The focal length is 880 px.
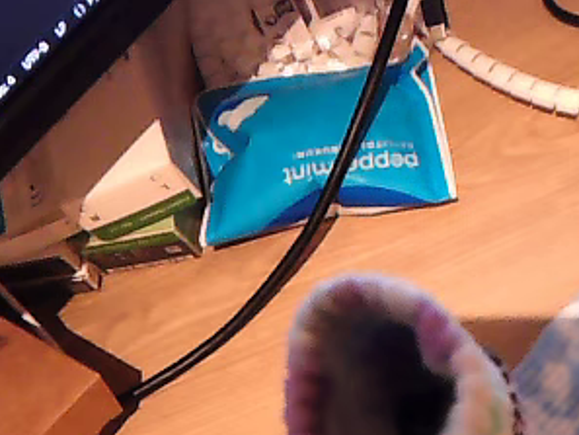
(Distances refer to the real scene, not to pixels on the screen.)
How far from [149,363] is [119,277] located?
0.049 metres

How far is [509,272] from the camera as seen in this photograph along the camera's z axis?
1.224ft

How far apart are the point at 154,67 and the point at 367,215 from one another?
0.114 metres

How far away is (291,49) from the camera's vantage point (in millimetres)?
444

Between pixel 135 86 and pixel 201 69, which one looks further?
pixel 201 69

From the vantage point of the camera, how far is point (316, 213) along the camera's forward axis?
1.270 ft

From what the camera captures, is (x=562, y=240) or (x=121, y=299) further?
(x=121, y=299)

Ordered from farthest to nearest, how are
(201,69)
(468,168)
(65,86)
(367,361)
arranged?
(201,69) → (468,168) → (65,86) → (367,361)

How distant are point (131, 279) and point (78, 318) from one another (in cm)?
3.0

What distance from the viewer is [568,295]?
35.9cm

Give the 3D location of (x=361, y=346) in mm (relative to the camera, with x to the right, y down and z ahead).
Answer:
(10, 18, 124)

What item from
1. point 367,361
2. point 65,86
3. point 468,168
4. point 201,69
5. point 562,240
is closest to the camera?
point 367,361

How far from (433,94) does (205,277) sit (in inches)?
5.38

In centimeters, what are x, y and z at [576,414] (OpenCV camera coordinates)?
(11.0, 7.6, 32.5)

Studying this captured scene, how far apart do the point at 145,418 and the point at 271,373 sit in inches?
2.34

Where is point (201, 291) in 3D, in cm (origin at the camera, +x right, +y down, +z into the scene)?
(-4.0, 3.5, 41.8)

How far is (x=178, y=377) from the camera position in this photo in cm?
40.1

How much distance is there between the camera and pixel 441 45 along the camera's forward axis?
430 mm

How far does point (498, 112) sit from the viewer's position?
1.356ft

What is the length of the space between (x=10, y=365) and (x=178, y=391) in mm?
69

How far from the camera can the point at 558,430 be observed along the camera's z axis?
324mm

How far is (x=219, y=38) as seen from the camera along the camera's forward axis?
0.459 metres

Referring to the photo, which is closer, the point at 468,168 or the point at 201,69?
the point at 468,168
